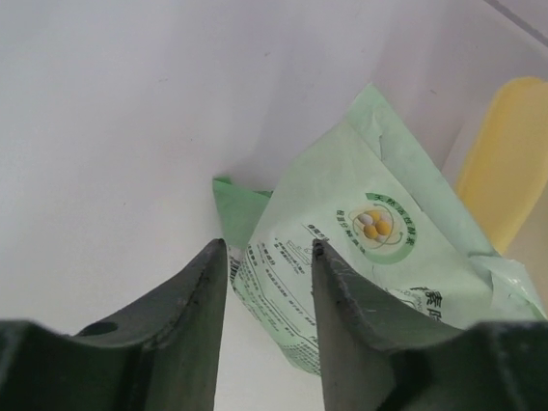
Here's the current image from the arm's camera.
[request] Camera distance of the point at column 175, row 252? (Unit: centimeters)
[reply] 38.9
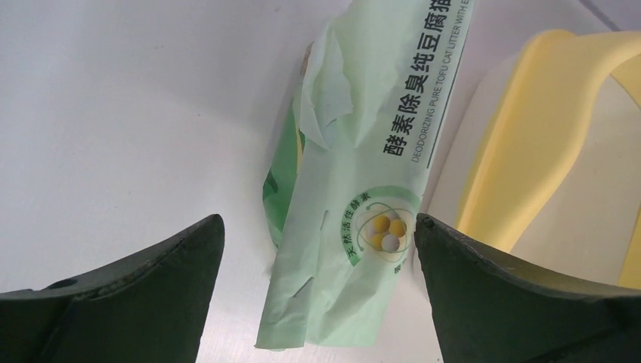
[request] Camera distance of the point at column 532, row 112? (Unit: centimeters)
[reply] 29.9
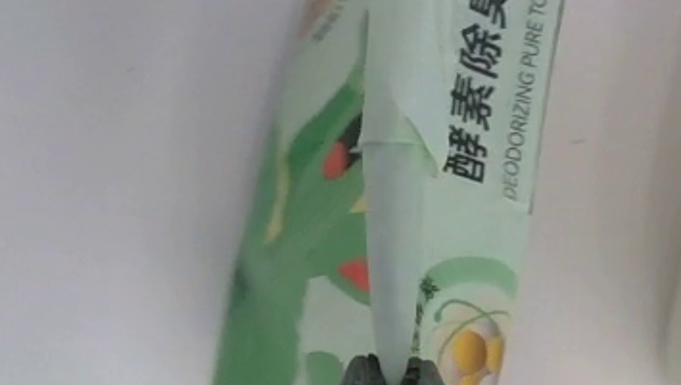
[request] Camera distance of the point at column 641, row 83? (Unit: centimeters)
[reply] 40.1
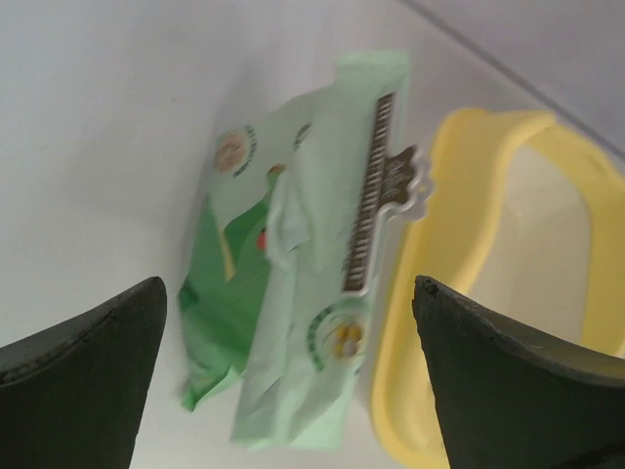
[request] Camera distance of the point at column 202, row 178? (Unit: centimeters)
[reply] 37.7
